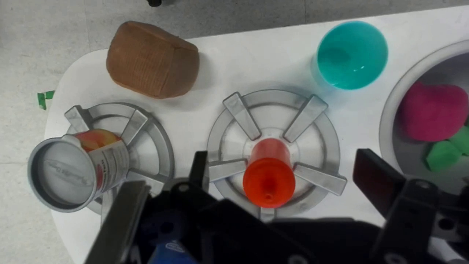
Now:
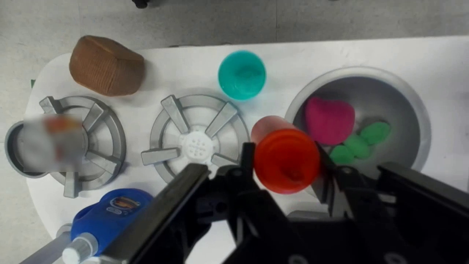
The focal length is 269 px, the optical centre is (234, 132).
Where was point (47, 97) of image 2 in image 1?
[74, 107]
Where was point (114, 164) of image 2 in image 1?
[161, 184]
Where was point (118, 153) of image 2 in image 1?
[167, 171]
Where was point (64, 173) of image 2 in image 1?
[100, 200]
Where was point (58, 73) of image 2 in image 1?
[84, 76]
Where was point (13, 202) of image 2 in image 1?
[25, 226]
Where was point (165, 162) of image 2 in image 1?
[228, 177]
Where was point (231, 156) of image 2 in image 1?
[314, 164]
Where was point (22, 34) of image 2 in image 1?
[26, 44]
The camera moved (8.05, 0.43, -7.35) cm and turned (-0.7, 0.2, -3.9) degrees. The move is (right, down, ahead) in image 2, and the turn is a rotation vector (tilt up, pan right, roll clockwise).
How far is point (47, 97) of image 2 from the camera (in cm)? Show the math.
In image 1: (74, 107)
Lens distortion: small
Without the rotation = (74, 107) rotated by (0.7, -0.2, 3.9) degrees = (75, 93)
Parallax in x = 75 - 47 = 28 px
Pixels from centre = 75 - 234 = -159 px
Depth = (focal length · move right - pixels from centre · move ahead) / parallax = (269 · 8.05 - (-159) · (-7.35)) / 28 = (2165.45 - 1168.65) / 28 = 996.8 / 28 = 35.6 cm
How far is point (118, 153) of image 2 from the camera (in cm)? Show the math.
In image 1: (167, 171)
Lens distortion: small
Without the rotation = (167, 171) rotated by (0.7, -0.2, 3.9) degrees = (164, 163)
Parallax in x = 164 - 118 = 46 px
Pixels from centre = 164 - 234 = -70 px
Depth = (focal length · move right - pixels from centre · move ahead) / parallax = (269 · 8.05 - (-70) · (-7.35)) / 46 = (2165.45 - 514.5) / 46 = 1650.95 / 46 = 35.9 cm
